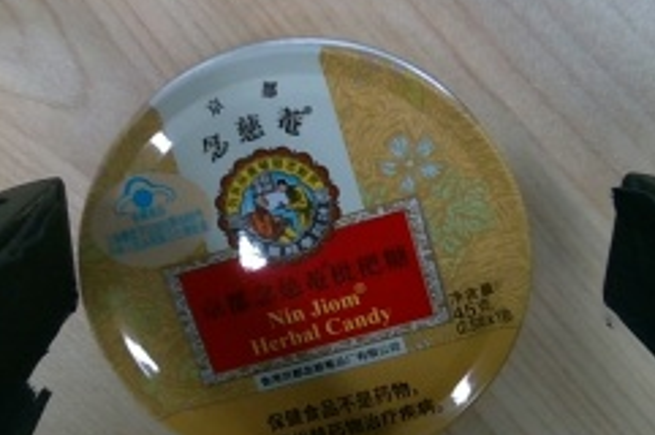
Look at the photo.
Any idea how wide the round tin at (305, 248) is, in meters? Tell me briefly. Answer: The round tin at (305, 248) is approximately 0.069m in width.
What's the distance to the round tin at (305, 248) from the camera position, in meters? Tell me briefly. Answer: The round tin at (305, 248) has a depth from the camera of 0.091m.
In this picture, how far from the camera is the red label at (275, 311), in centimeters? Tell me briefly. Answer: In this image, the depth of the red label at (275, 311) is roughly 9.3cm.
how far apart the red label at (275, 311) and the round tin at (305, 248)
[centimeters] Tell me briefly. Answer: The red label at (275, 311) and the round tin at (305, 248) are 1.1cm apart.
